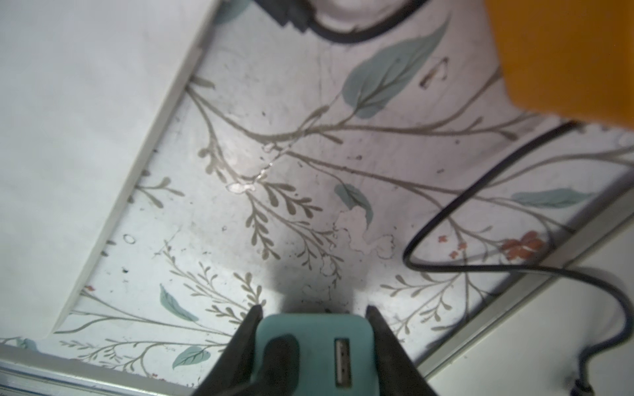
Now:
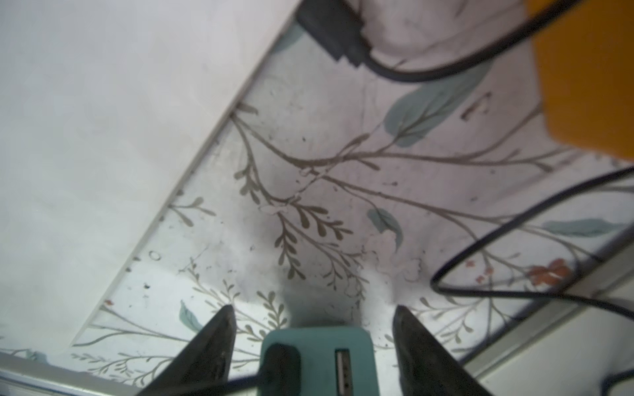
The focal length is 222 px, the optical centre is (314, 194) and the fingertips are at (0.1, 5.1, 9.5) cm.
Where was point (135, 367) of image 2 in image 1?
[123, 353]
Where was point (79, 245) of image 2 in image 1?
[48, 227]
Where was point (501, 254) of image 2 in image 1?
[472, 229]
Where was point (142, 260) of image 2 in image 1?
[117, 244]
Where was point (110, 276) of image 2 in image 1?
[81, 259]
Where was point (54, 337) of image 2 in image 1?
[35, 323]
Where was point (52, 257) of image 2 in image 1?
[23, 240]
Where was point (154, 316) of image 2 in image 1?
[136, 301]
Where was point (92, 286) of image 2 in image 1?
[64, 270]
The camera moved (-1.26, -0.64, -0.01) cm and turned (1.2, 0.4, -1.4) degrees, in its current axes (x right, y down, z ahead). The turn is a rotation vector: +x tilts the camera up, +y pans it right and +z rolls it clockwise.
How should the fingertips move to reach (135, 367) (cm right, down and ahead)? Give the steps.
Match in image 1: (123, 353)
Lens distortion: small
Without the rotation = (123, 353) rotated by (-1.2, -0.4, 1.4) degrees = (113, 356)
Disparity in x = 113 - 135 = -22 px
Pixels from centre = 113 - 314 = -201 px
Depth = (focal length * move right - pixels from centre * move ahead) / disparity = (222 * (-1.26) - (-201) * (-0.01)) / (-22) = (-279.72 - 2.01) / (-22) = -281.73 / (-22) = 12.8 cm
Right of the camera ≈ -10.4 cm
Down from the camera ≈ 9.4 cm
From the fingertips = (right, down, depth) - fingertips = (-10.4, 9.4, 12.8) - (0.1, 5.1, 9.5) = (-10.5, 4.3, 3.3) cm
Between the fingers? no
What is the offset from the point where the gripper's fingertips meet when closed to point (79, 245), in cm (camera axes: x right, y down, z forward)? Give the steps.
Match in image 1: (48, 227)
Lens distortion: small
Without the rotation = (48, 227) rotated by (-1.2, -0.4, 1.4) degrees = (43, 225)
Disparity in x = 43 - 79 = -36 px
Pixels from centre = 43 - 314 = -271 px
Depth = (focal length * move right - pixels from centre * move ahead) / disparity = (222 * (-1.26) - (-271) * (-0.01)) / (-36) = (-279.72 - 2.71) / (-36) = -282.43 / (-36) = 7.8 cm
Right of the camera = (x - centre x) * depth / focal length = (79 - 314) * 7.8 / 222 = -8.3 cm
Down from the camera = (y - centre y) * depth / focal length = (245 - 194) * 7.8 / 222 = 1.8 cm
From the fingertips = (right, down, depth) - fingertips = (-8.3, 1.8, 7.8) - (0.1, 5.1, 9.5) = (-8.4, -3.3, -1.7) cm
Between the fingers? no
